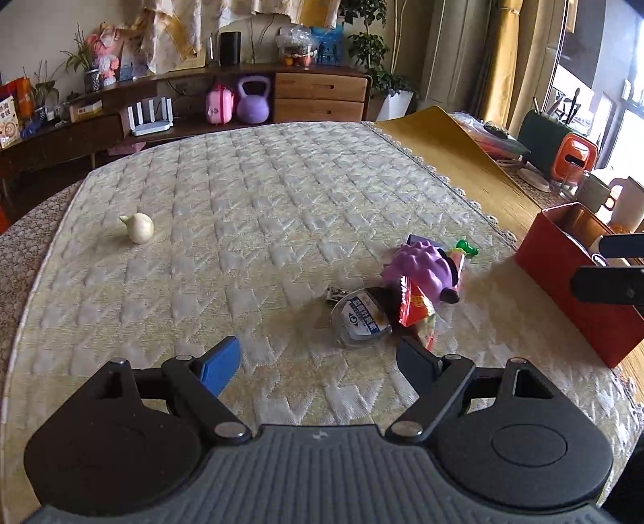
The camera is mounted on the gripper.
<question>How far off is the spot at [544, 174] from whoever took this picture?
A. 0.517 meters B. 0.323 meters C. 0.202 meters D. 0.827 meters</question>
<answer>A</answer>
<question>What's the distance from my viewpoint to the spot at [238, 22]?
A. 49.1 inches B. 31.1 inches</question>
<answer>A</answer>
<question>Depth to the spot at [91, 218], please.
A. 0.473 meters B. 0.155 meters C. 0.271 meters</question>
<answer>C</answer>
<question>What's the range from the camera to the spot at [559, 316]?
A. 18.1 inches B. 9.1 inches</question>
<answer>B</answer>
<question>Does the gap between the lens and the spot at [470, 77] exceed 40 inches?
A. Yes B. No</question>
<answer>A</answer>
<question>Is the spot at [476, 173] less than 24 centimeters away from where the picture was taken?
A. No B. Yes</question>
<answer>A</answer>
